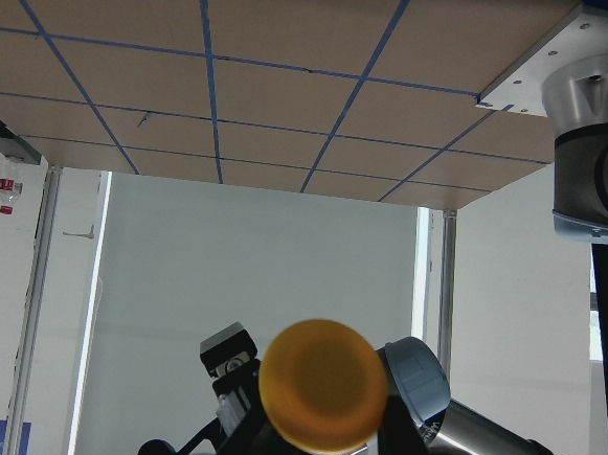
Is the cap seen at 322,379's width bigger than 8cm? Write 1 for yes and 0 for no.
0

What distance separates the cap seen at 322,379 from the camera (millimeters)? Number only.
146

